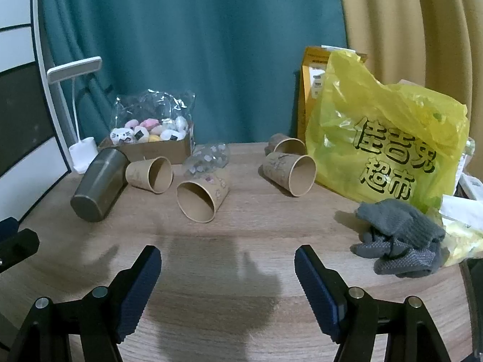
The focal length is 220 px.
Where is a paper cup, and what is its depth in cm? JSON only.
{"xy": [198, 200], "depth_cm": 39.1}
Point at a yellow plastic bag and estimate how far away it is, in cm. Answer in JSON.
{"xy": [377, 140], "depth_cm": 31.4}
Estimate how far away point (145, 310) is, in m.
0.224
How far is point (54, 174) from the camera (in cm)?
50.2
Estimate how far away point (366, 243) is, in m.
0.250
